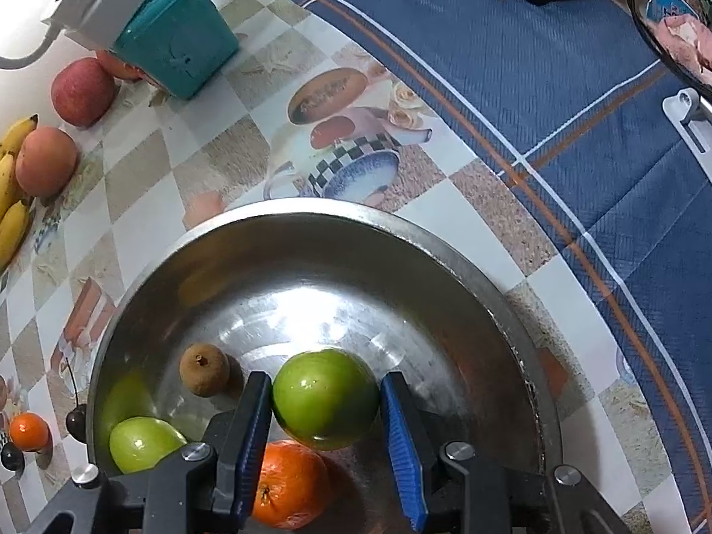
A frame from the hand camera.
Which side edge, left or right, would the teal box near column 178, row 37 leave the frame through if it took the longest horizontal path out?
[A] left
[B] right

[B] right

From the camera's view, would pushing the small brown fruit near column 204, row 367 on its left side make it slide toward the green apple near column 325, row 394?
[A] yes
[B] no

[A] yes

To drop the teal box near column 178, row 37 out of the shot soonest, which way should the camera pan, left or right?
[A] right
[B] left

[A] right

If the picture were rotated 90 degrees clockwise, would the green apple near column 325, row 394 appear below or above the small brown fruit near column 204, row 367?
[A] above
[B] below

[B] below

